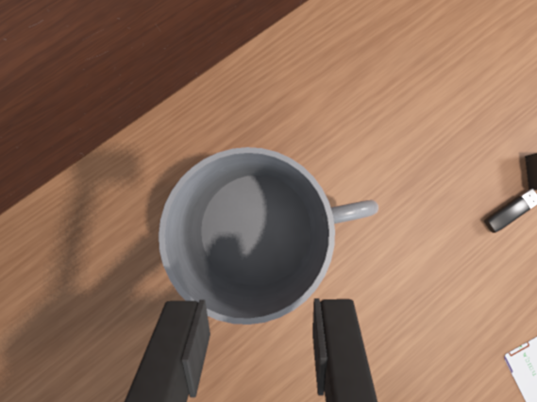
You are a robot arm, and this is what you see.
To get my fingers lined up with the plug seen at (511, 210), which way and how far do I move sideways?
a. right by 19.3 cm
b. left by 19.3 cm
Answer:
a.
Tool tip moves 7.7 cm along its heading. Still short of the mug seen at (250, 234) afterwards?
a. No
b. Yes
Answer:
b.
pointing line of jaws within 3.4 cm of the mug seen at (250, 234)
a. No
b. Yes
Answer:
a.
